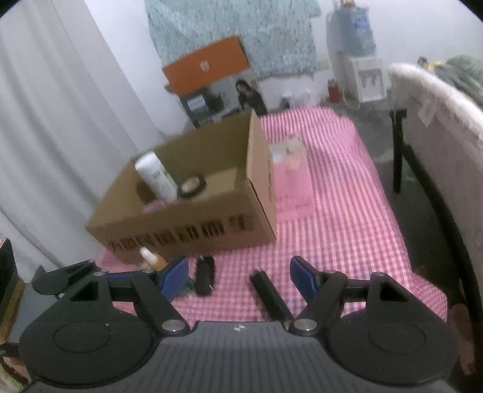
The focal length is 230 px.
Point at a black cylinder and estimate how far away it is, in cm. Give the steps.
Location: (270, 295)
Edges: (262, 304), (279, 293)
Size in the image = √((279 - 262)² + (304 - 293)²) = 20 px
True size ≈ 2.2 cm
Distance from the camera = focal length · true size / size in the image = 230 · 2.2 / 20 = 25.3 cm
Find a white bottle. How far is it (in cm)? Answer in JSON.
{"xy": [157, 177], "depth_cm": 43.0}
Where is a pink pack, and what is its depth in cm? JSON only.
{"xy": [291, 178], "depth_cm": 38.5}
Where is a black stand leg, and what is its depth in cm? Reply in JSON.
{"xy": [398, 151], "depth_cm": 65.1}
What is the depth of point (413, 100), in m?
0.419
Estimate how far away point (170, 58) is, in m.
1.510
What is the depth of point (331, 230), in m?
0.282
